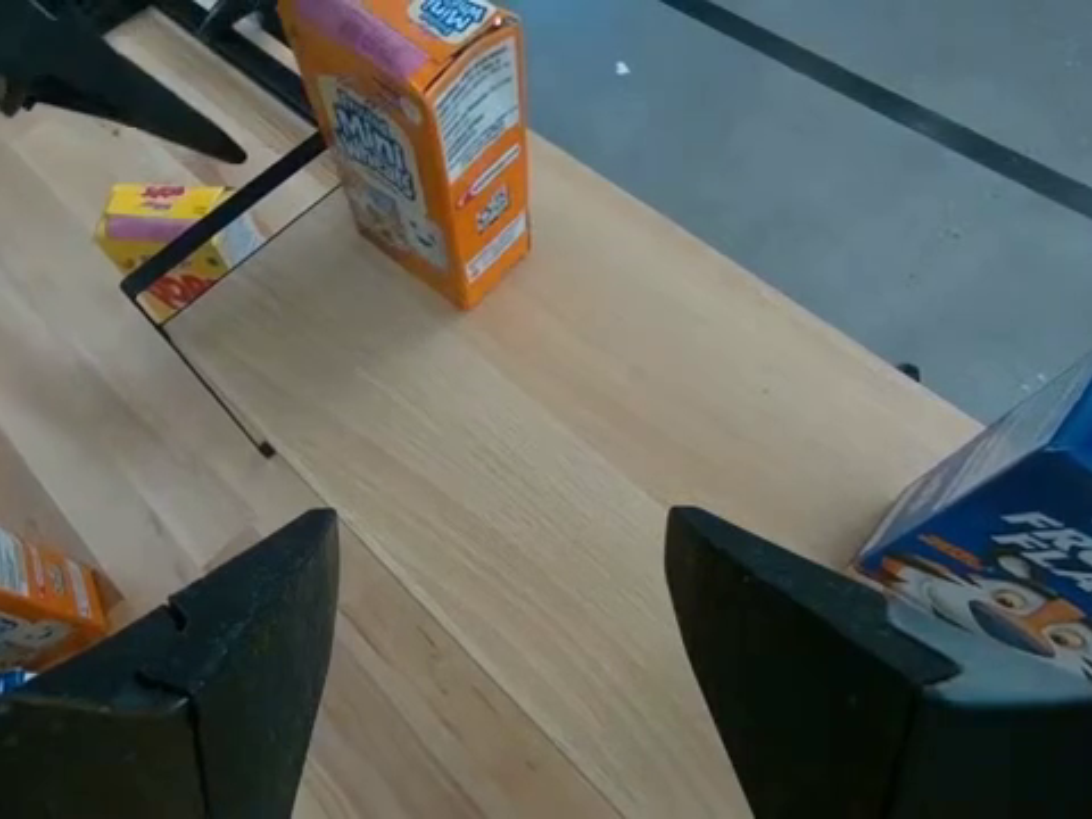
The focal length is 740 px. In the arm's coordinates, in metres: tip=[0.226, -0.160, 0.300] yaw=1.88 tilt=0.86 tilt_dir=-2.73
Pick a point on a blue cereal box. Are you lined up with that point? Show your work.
Blue cereal box: pixel (1011, 544)
Going straight down, the gripper lands at: (532, 692)
Error right in the picture ~ 0.119 m
Error up in the picture ~ 0.021 m
Picture right, in the arm's axes = (cos(yaw), sin(yaw)) = (cos(1.88), sin(1.88)) = (-0.304, 0.953)
Picture up, in the arm's axes = (-sin(yaw), cos(yaw)) = (-0.953, -0.304)
Move = error right * picture right + error up * picture up = 0.119 * (-0.304, 0.953) + 0.021 * (-0.953, -0.304) = (-0.056, 0.107) m
Target = tip + move = (0.226, -0.160) + (-0.056, 0.107) = (0.170, -0.053) m
Length of the move = sqrt((-0.056)**2 + 0.107**2) = 0.121 m
Lined up (within 0.02 m)? 0.121 >= 0.02, so no
